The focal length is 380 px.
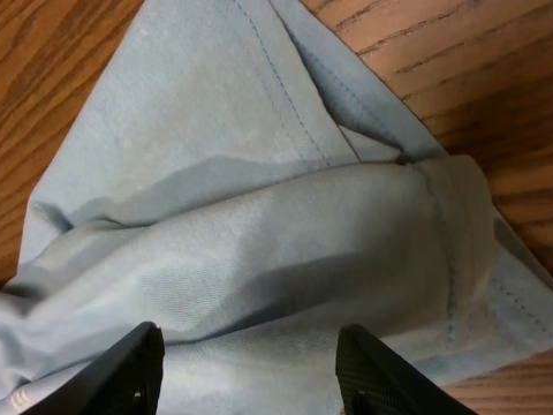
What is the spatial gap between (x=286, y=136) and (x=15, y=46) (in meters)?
0.144

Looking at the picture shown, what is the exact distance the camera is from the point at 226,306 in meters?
0.150

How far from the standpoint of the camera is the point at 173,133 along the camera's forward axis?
0.477 ft

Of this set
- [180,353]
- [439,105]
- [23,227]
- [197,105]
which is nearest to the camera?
[439,105]

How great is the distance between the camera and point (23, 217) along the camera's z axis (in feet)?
0.685

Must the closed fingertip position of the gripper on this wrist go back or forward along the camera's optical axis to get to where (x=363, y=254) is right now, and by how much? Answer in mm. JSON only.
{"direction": "forward", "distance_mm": 29}

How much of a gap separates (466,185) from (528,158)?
2.3 centimetres

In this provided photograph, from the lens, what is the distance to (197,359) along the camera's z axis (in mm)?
157

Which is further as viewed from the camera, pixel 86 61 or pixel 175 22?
pixel 86 61

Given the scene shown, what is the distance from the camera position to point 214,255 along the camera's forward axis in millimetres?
143

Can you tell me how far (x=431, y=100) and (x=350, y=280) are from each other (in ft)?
0.205

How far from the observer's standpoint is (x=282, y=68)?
123mm

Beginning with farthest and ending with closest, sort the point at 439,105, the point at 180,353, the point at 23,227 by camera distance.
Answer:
the point at 23,227 → the point at 180,353 → the point at 439,105

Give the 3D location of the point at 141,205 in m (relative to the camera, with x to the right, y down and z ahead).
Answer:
(-0.061, -0.001, 0.163)

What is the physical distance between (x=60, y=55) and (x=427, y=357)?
0.638 ft

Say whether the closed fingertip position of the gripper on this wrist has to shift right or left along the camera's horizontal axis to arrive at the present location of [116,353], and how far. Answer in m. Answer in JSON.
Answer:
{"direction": "left", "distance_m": 0.025}

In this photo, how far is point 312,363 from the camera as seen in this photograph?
13.6 cm

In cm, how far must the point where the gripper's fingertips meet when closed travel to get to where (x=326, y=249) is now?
4.6

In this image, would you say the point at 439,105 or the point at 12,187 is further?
the point at 12,187

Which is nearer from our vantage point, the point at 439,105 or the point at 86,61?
the point at 439,105

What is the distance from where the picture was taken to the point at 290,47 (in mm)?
120

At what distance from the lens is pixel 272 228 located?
0.432 ft

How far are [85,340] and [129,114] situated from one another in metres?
0.129

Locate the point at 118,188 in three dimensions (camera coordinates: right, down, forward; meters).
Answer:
(-0.072, -0.009, 0.166)

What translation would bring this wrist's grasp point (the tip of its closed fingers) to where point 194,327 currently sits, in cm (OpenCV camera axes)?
(-2.9, 1.8, 6.5)

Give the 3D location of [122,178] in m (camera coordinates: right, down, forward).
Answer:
(-0.069, -0.013, 0.163)

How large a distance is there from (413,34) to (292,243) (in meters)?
0.076
